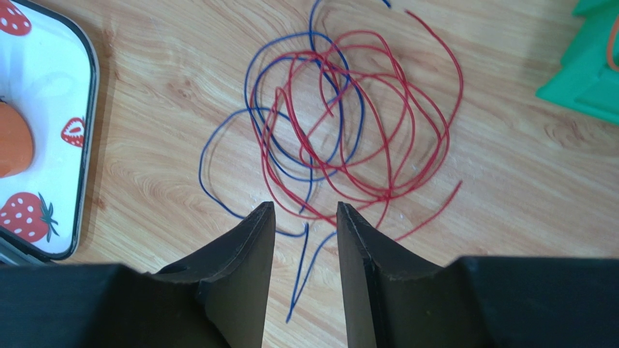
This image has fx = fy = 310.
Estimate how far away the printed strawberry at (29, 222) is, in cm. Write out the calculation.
Physical size ≈ 5.8 cm
Opposite edges: (29, 193), (29, 241)
Apparent size = 241 - 193 = 48 px
Distance from the camera = focal length * physical size / apparent size = 310 * 5.8 / 48 = 37.5 cm
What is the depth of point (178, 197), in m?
0.304
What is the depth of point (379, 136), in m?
0.235
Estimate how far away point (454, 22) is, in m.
0.205
